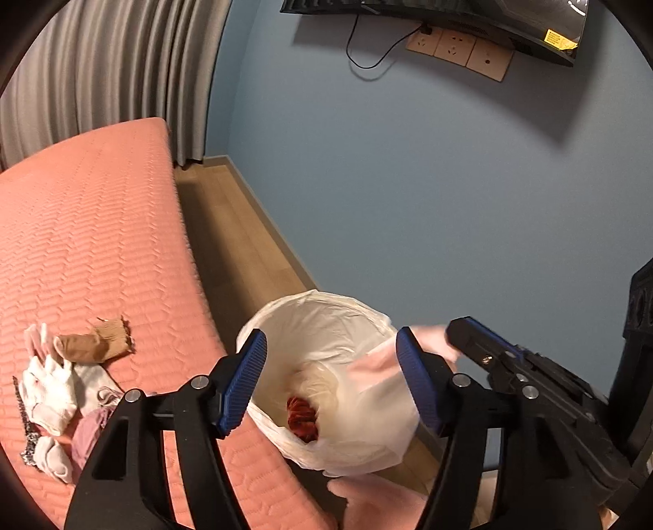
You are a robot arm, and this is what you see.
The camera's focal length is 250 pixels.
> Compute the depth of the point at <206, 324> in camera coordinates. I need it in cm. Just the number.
31.0
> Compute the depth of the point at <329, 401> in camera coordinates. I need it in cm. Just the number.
42.2
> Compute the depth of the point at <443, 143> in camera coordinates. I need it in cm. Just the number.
46.4
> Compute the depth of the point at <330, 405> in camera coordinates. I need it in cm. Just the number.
42.3
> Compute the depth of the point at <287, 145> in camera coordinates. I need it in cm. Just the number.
92.1
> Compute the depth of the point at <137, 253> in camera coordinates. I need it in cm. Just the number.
32.8
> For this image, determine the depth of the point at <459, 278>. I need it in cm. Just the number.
53.3
